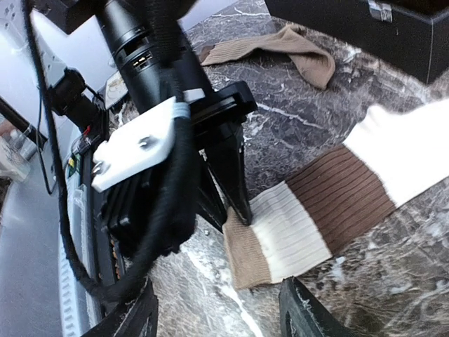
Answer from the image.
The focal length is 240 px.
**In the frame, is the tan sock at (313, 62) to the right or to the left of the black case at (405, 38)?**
left

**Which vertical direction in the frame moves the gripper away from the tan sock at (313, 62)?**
down

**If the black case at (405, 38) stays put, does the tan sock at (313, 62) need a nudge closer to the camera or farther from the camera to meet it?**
closer

